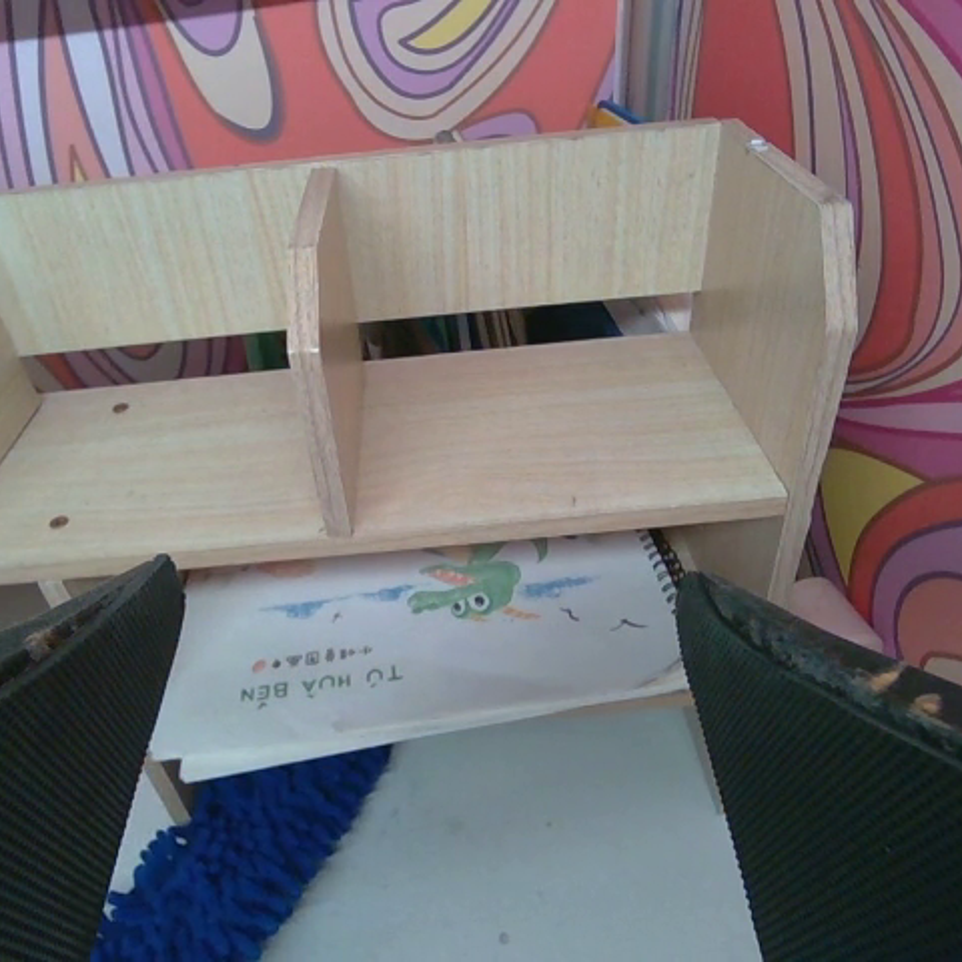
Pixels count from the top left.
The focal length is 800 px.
Q: Which side would I find the low pale plywood bookshelf near (x=500, y=429) on relative to my fingers, left or right?
A: right
Q: What is the distance that the fingertips are from the spiral-bound white notebook near (x=439, y=630) in m?
A: 0.287
